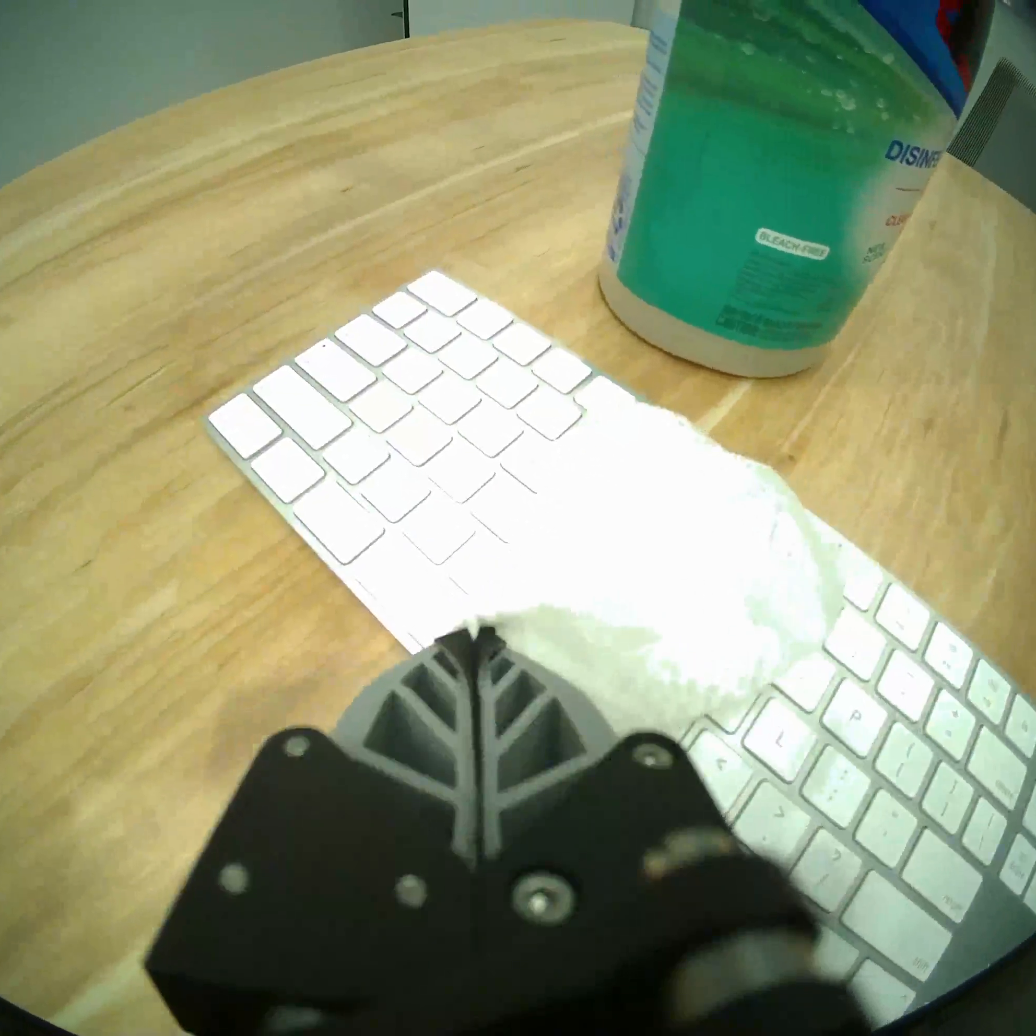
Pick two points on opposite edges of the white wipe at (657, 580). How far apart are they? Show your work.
Actual span ≈ 8.0 cm
Edge pixels: (536, 509), (796, 661)
Span in the image = √((796 − 536)² + (661 − 509)²) = 301 px
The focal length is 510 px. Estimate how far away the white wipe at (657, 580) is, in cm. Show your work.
Distance = focal length × actual span ÷ span in the image = 510 × 8.0 ÷ 301 = 13.6 cm
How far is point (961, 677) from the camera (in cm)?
12.1
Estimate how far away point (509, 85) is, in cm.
37.6
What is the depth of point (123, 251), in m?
0.24
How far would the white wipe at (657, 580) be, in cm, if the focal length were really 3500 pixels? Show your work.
Distance = focal length × actual span ÷ span in the image = 3500 × 8.0 ÷ 301 = 93.0 cm
